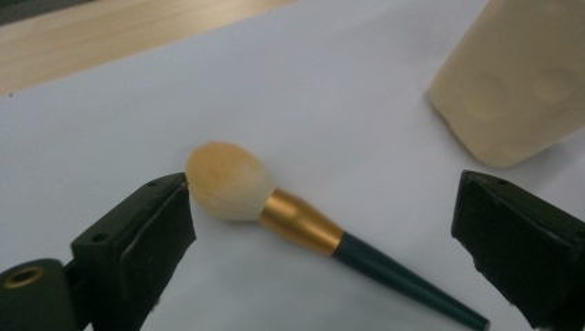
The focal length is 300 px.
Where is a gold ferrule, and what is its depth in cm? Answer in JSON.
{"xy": [289, 217], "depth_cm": 16.3}
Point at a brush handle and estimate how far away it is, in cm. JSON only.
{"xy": [356, 254], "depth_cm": 16.4}
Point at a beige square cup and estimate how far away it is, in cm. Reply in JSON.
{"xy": [508, 84], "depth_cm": 16.2}
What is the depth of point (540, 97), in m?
0.15
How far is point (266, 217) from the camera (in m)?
0.16
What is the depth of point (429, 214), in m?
0.19
